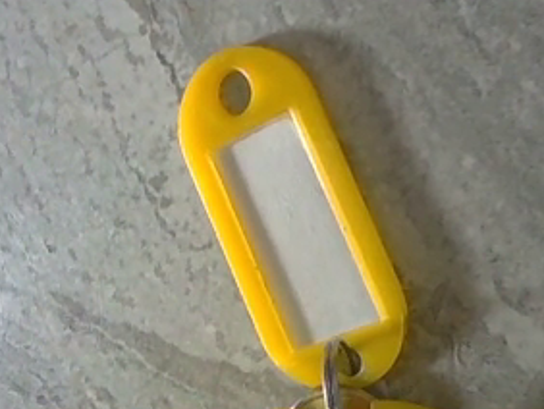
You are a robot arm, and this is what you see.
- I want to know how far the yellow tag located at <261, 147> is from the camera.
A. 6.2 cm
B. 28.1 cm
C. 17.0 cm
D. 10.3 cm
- D
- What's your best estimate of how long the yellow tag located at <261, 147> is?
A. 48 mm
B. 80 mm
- A
